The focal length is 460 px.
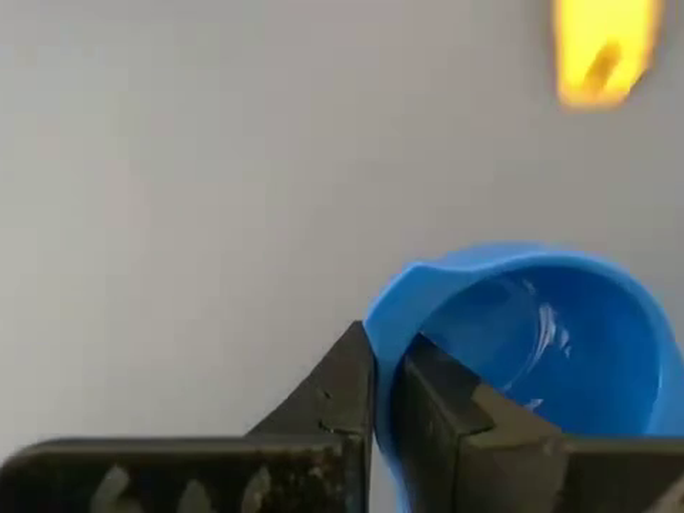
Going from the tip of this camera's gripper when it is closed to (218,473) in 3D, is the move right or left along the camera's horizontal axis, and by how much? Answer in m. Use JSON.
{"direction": "left", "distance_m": 0.019}

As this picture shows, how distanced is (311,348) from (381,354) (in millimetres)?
120

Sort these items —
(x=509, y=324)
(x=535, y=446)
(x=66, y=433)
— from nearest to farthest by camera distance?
(x=535, y=446) → (x=509, y=324) → (x=66, y=433)

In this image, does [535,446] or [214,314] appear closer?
[535,446]

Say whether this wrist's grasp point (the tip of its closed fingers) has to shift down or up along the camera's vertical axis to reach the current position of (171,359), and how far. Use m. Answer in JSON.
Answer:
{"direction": "down", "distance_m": 0.026}

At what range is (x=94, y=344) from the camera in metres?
0.207

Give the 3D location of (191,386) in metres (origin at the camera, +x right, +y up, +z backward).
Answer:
(-0.067, -0.058, -0.205)

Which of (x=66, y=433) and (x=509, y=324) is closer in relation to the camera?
(x=509, y=324)

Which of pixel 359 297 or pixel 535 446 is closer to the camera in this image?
pixel 535 446

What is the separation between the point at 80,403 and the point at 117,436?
2.3cm

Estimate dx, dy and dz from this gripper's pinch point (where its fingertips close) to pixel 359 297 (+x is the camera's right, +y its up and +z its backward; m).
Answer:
(-0.001, 0.002, -0.097)

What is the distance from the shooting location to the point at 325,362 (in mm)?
82

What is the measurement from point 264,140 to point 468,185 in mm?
95

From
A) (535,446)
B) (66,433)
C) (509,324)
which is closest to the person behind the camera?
(535,446)

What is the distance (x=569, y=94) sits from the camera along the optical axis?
0.678 feet

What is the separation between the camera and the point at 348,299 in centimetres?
20.6

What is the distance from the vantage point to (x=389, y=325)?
0.092m

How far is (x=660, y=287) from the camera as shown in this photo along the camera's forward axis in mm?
203

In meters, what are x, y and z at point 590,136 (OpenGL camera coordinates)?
(0.112, 0.054, -0.209)

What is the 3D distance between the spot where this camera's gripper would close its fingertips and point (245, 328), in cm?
11.1

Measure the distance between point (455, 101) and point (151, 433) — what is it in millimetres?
203

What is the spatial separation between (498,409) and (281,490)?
40 mm

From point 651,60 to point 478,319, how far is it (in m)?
0.173

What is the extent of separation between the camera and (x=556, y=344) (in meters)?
0.124

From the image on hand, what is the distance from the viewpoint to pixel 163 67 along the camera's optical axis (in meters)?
0.215

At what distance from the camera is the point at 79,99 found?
0.703 feet

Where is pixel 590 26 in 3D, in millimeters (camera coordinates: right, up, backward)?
(108, 99, -200)
